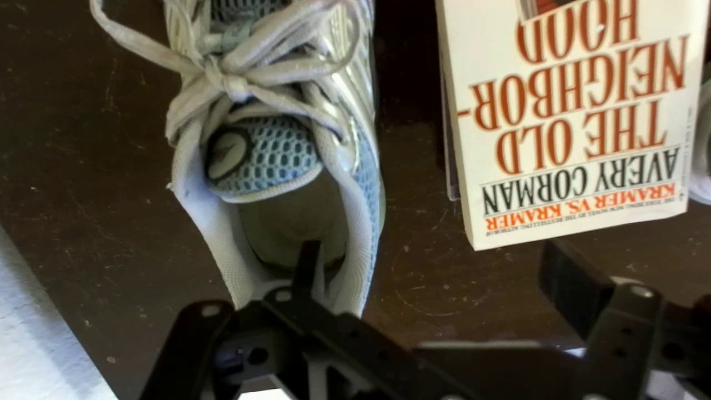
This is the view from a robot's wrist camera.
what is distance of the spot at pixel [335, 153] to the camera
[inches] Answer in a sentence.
The depth is 5.1 inches.

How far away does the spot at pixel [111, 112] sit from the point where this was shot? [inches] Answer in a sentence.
The camera is 9.6 inches from the spot at pixel [111, 112].

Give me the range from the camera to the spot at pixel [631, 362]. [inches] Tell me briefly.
About 3.2 inches.

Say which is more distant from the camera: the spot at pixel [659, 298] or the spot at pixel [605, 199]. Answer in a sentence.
The spot at pixel [605, 199] is farther.

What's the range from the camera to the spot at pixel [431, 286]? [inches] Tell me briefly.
Roughly 11.3 inches.

